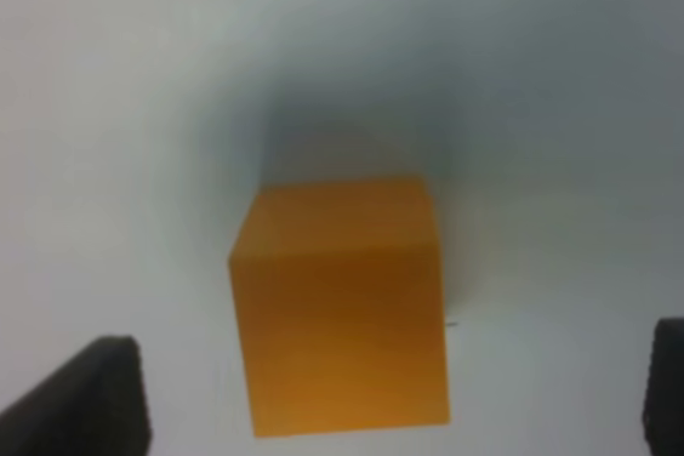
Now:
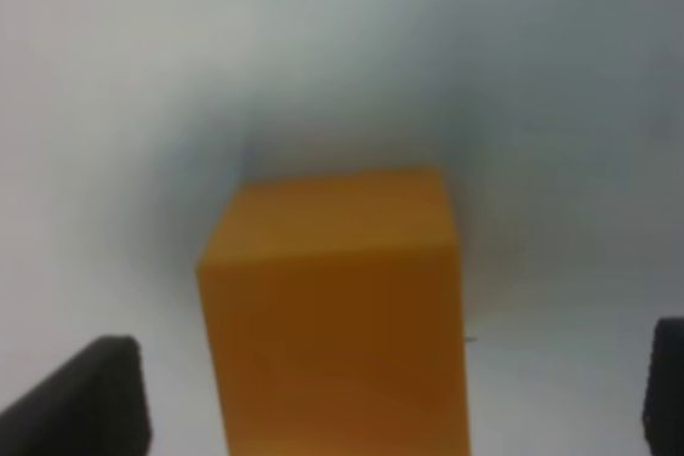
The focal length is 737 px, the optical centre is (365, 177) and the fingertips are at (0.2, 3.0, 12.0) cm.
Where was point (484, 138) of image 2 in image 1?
[465, 153]
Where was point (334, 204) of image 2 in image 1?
[339, 209]
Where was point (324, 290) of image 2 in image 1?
[334, 280]
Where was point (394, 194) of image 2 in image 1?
[389, 201]
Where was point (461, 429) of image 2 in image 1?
[443, 394]
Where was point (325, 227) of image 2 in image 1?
[334, 228]
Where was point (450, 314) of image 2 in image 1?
[435, 300]
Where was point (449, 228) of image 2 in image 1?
[432, 229]
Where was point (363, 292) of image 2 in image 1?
[365, 282]
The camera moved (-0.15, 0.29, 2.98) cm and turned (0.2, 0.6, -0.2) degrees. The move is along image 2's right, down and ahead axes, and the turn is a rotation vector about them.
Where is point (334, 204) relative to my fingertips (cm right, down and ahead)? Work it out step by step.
In image 1: (339, 209)
Lens distortion: small
With the camera's turn undone = (339, 209) rotated by (-0.2, -0.6, 0.2) degrees = (331, 211)
Disparity in y = 211 - 204 = 7 px, too small to triangulate
Depth by eye ~ 13.9 cm
Right of the camera = (x - centre x) * depth / focal length = (334 - 365) * 13.9 / 737 = -0.6 cm
Down from the camera = (y - centre y) * depth / focal length = (204 - 177) * 13.9 / 737 = 0.5 cm
Offset = (right, down, depth) - fingertips = (-0.6, 0.5, 13.9) - (0.2, 3.0, 12.0) = (-0.8, -2.5, 1.9) cm
Would the fingertips close on that exact spot? no
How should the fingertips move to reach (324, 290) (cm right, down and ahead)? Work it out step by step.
In image 1: (334, 280)
Lens distortion: small
With the camera's turn undone = (334, 280) rotated by (-0.2, -0.6, 0.2) degrees = (326, 283)
Disparity in y = 283 - 290 = -7 px, too small to triangulate
Depth by eye ~ 11.7 cm
Right of the camera = (x - centre x) * depth / focal length = (324 - 365) * 11.7 / 737 = -0.7 cm
Down from the camera = (y - centre y) * depth / focal length = (290 - 177) * 11.7 / 737 = 1.8 cm
Offset = (right, down, depth) - fingertips = (-0.7, 1.8, 11.7) - (0.2, 3.0, 12.0) = (-0.9, -1.2, -0.3) cm
Would the fingertips close on that exact spot? maybe
